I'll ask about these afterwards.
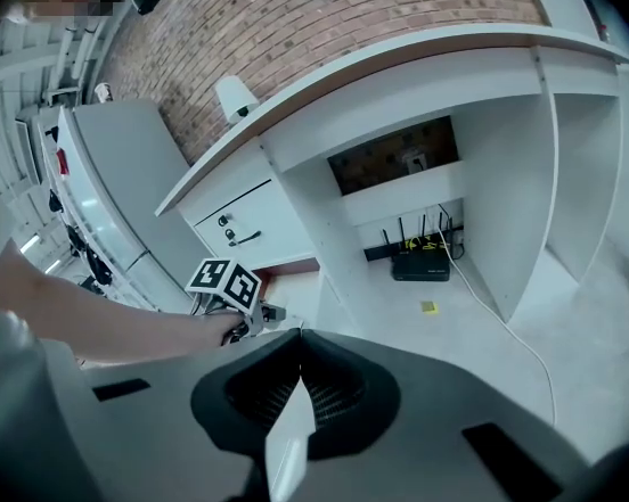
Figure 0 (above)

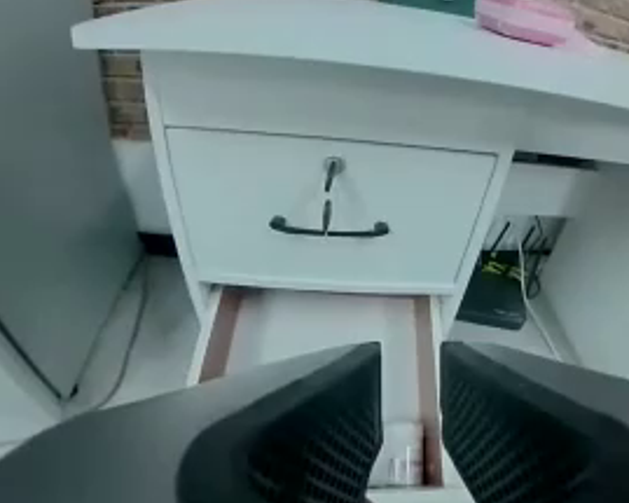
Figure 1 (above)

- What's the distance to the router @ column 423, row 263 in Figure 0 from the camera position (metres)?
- ~0.760 m
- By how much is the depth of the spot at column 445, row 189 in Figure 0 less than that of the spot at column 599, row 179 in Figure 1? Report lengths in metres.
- 0.127 m
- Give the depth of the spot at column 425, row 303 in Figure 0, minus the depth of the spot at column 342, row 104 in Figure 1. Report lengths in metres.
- 0.382 m
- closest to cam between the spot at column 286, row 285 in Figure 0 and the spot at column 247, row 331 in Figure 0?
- the spot at column 247, row 331 in Figure 0
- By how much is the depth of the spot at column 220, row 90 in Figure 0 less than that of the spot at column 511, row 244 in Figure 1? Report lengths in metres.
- 0.467 m
